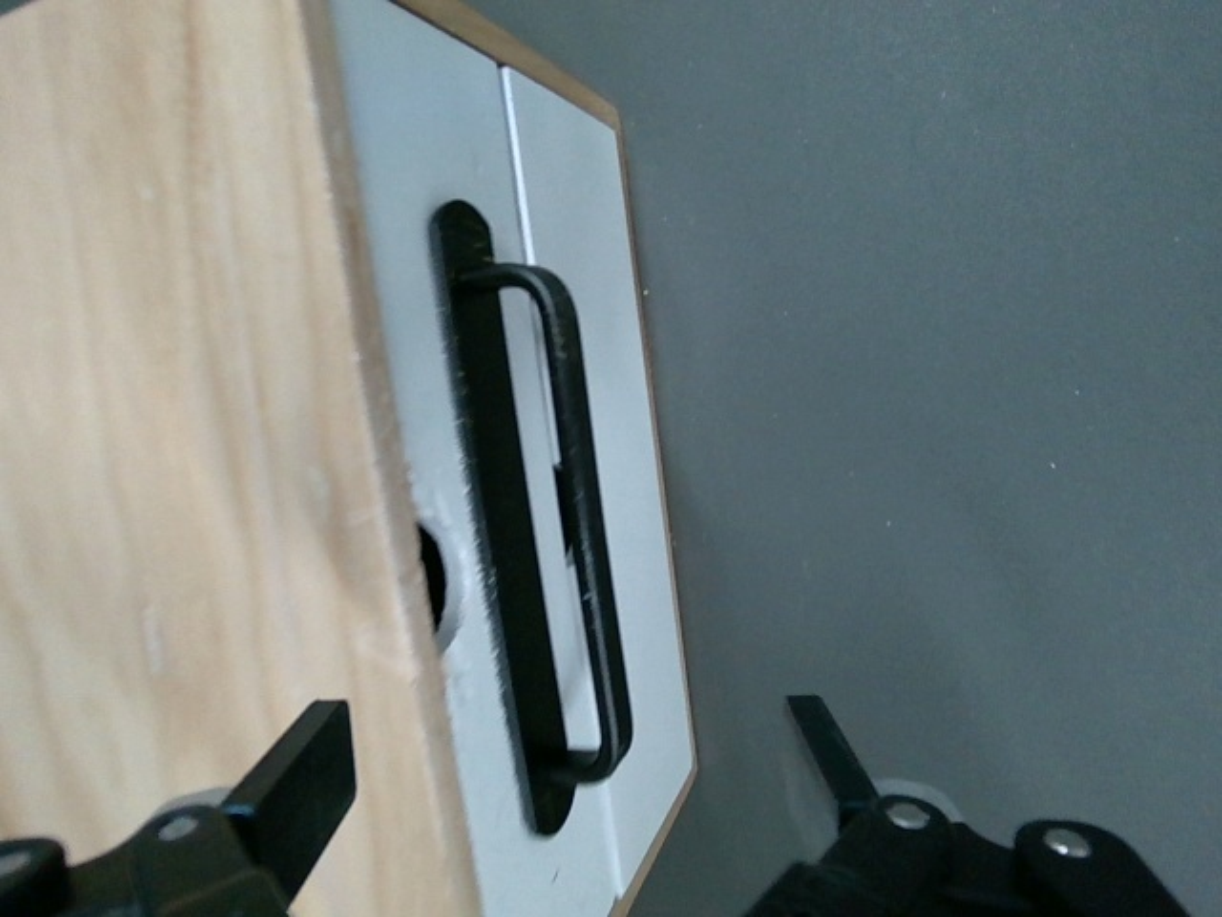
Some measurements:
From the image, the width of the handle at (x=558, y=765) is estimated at 38 millimeters.
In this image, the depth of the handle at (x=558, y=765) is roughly 252 millimeters.
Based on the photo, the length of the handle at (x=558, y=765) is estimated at 171 millimeters.
